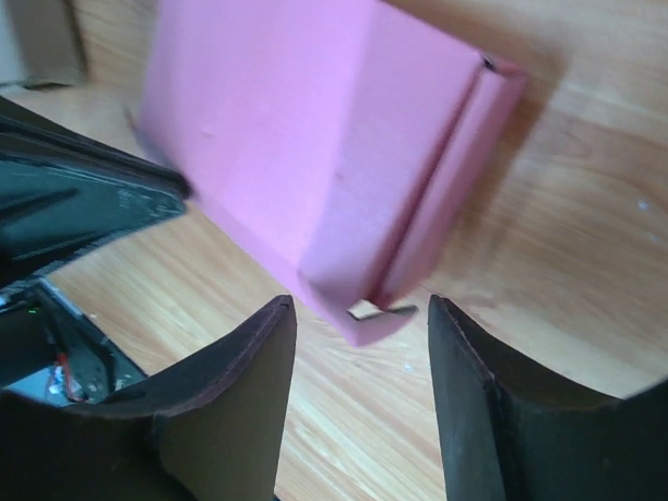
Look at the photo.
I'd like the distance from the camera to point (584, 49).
About 11.4 cm

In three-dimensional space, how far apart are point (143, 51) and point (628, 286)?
About 23.0 cm

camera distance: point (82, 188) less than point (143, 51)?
Yes

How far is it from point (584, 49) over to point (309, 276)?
About 10.1 cm

